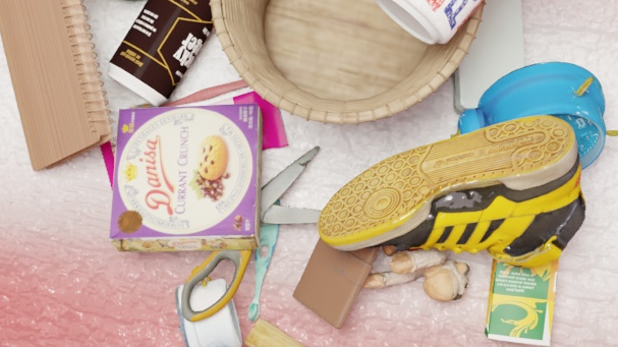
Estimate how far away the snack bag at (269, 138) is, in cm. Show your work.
Edge pixels: (99, 146), (280, 113)
Real span across the view ≈ 19.5 cm
Apparent span = √((280 − 99)² + (146 − 113)²) = 184 px
Focal length ≈ 930 px
Depth = focal length × real span / apparent span = 930 × 19.5 / 184 = 98.6 cm
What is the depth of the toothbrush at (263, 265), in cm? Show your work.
Edge pixels: (270, 223), (251, 321)
Real span across the view ≈ 10.4 cm
Apparent span = √((270 − 251)² + (321 − 223)²) = 100 px
Depth = focal length × real span / apparent span = 930 × 10.4 / 100 = 96.7 cm
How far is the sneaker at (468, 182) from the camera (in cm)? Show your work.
Edge pixels: (317, 221), (581, 189)
Real span across the view ≈ 24.5 cm
Apparent span = √((581 − 317)² + (221 − 189)²) = 266 px
Depth = focal length × real span / apparent span = 930 × 24.5 / 266 = 85.7 cm
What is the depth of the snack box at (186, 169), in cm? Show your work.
Edge pixels: (111, 177), (259, 177)
Real span across the view ≈ 14.8 cm
Apparent span = 259 − 111 = 148 px
Depth = focal length × real span / apparent span = 930 × 14.8 / 148 = 93.0 cm
